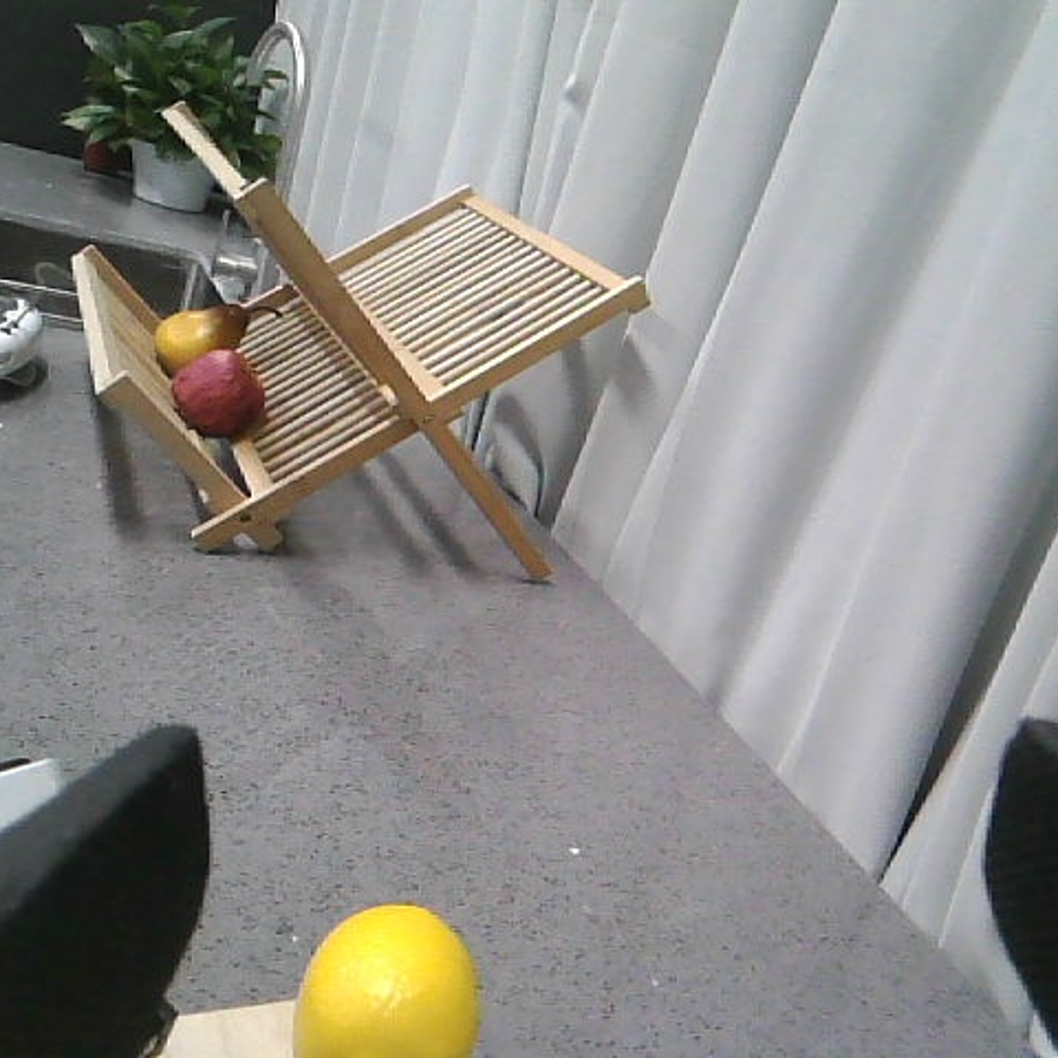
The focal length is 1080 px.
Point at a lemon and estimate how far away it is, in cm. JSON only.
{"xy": [393, 975], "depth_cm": 36.7}
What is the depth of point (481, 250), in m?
1.055
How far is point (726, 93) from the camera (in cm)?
85.2
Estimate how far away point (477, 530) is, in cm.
99.1
